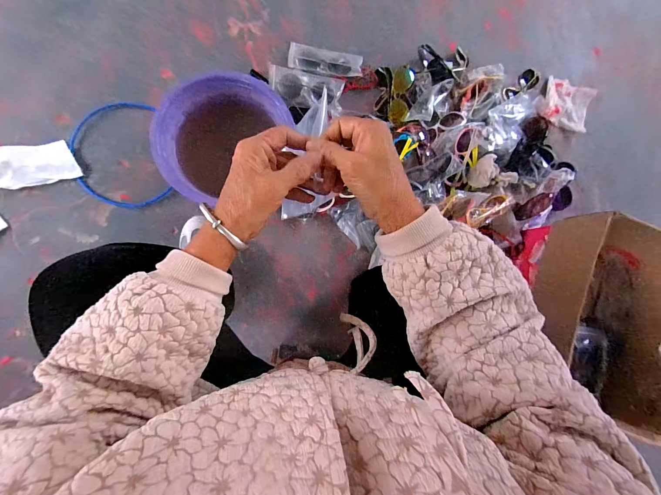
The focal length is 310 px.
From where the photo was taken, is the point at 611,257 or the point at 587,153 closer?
the point at 611,257

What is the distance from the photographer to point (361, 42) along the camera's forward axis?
0.84 meters

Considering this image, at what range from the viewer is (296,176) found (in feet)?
0.89

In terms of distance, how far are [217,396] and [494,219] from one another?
769 millimetres

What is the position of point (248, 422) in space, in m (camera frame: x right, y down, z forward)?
(-0.054, 0.117, 0.203)

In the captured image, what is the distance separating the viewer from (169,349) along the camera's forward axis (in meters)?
0.25

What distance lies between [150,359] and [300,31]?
0.90m

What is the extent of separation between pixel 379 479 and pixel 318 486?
0.03 m

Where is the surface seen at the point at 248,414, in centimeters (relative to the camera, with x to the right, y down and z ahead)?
(-5.6, 11.5, 21.0)

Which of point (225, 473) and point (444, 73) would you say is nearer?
point (225, 473)

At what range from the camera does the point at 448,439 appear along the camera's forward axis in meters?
0.15

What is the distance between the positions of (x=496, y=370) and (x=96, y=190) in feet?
2.82

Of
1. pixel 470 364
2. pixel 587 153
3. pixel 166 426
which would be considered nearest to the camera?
pixel 166 426

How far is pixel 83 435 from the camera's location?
0.20 metres

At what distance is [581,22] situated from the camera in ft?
3.17

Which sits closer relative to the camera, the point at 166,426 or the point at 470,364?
the point at 166,426

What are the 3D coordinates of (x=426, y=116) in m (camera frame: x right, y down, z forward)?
(0.239, -0.326, 0.759)

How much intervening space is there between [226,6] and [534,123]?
86.9 cm

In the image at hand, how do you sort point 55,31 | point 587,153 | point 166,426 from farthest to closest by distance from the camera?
point 587,153 → point 55,31 → point 166,426

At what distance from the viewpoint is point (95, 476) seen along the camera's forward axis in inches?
6.06

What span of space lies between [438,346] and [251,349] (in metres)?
0.54

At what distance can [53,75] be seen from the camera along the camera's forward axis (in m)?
0.77

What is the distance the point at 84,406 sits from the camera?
0.21 m
